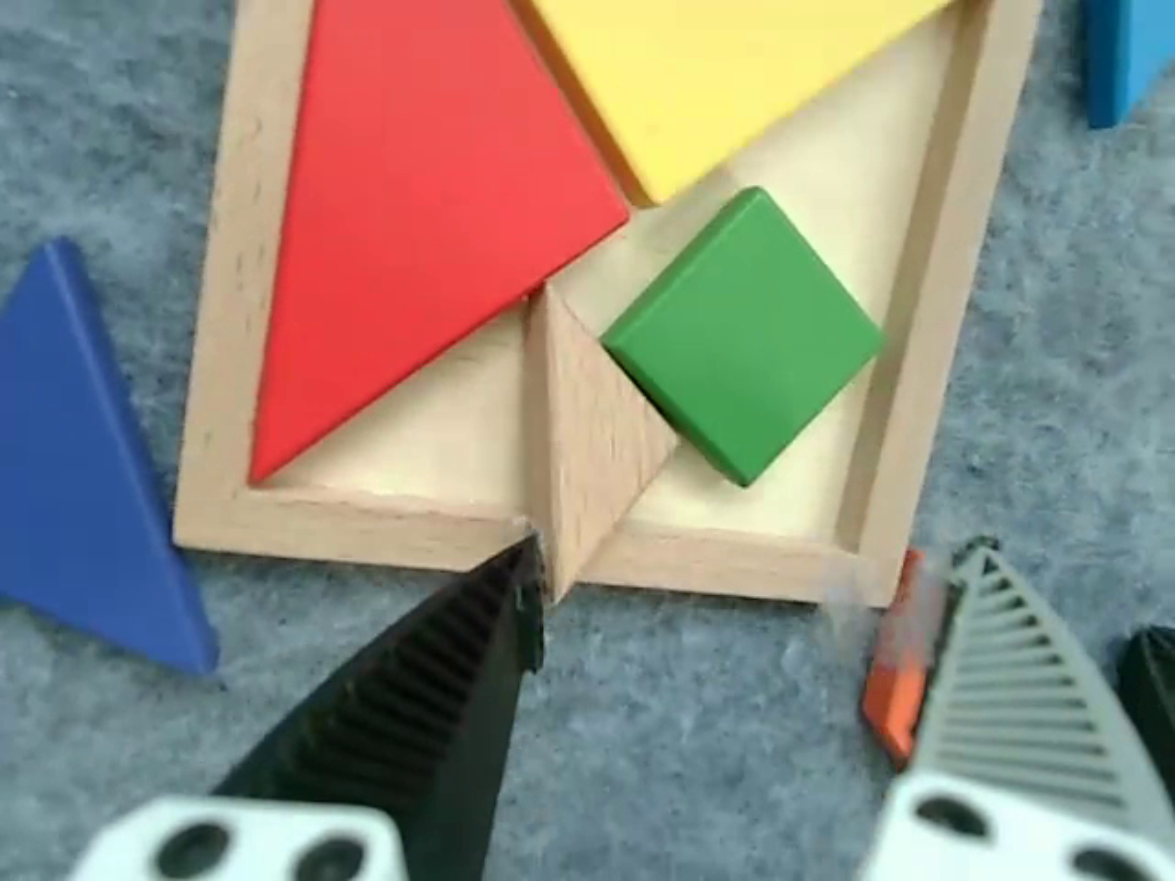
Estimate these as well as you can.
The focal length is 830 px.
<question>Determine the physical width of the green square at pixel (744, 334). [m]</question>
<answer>0.036</answer>
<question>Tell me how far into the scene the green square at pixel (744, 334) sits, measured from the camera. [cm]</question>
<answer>13.4</answer>
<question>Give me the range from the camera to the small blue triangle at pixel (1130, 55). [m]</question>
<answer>0.143</answer>
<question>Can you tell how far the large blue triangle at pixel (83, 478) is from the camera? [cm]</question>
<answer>11.4</answer>
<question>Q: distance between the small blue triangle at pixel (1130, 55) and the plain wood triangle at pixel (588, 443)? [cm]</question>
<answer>11.6</answer>
